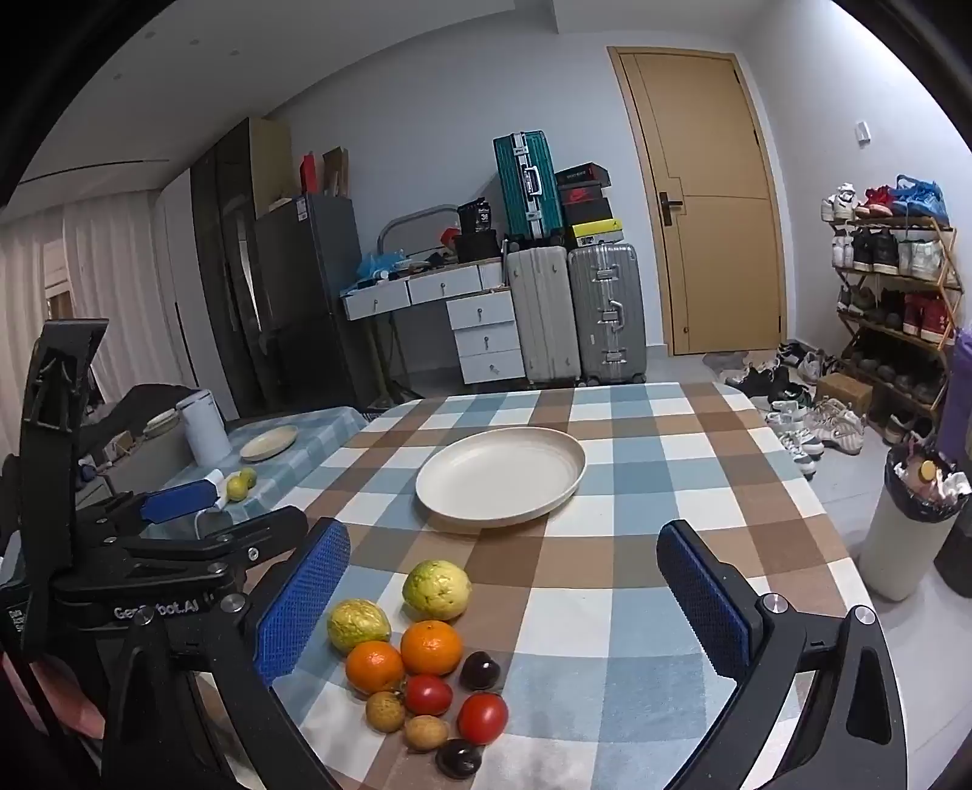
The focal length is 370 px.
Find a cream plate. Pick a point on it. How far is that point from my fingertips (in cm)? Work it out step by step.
Where the fingertips would meet: pixel (506, 523), depth ≈ 12.9 cm
Cream plate: pixel (504, 476), depth ≈ 44.7 cm
Ahead = object depth - fingertip depth = 44.7 - 12.9 = 31.8 cm
Right of the fingertips ≈ 0.1 cm
Down from the fingertips ≈ 3.0 cm
Distance = √(ahead² + right² + down²) = √(31.8² + 0.1² + 3.0²) = 31.9 cm
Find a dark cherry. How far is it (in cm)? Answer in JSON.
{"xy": [480, 673], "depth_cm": 19.9}
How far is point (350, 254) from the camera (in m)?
2.15
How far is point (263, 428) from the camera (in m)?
1.16
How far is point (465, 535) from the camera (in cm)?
36.4
